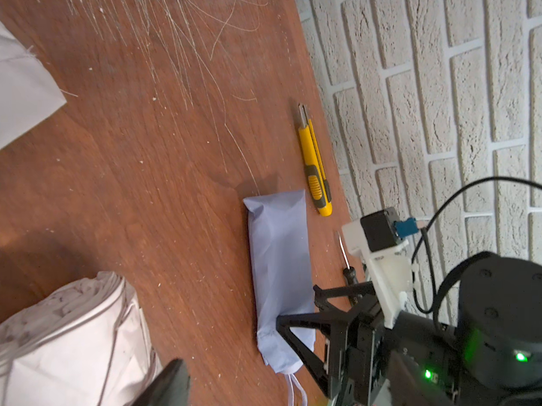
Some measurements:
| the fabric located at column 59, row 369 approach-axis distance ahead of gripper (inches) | 0.5 |
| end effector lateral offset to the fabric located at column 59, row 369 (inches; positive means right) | -3.7 |
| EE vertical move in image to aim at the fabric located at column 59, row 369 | down |
